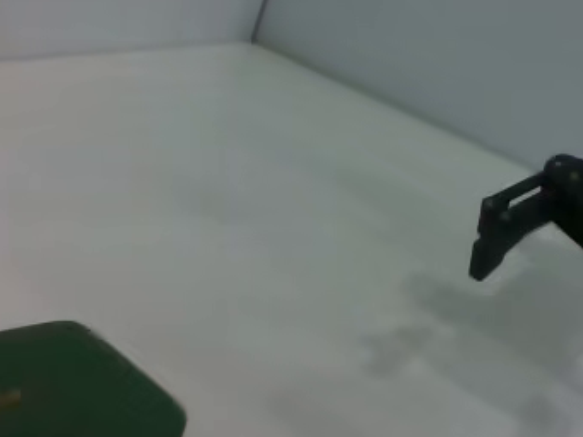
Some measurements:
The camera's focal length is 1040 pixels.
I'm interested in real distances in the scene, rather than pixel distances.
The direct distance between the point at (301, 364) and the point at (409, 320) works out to 9.7 cm.
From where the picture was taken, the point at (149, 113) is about 69.1 cm away.
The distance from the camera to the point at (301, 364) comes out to 45.4 cm.
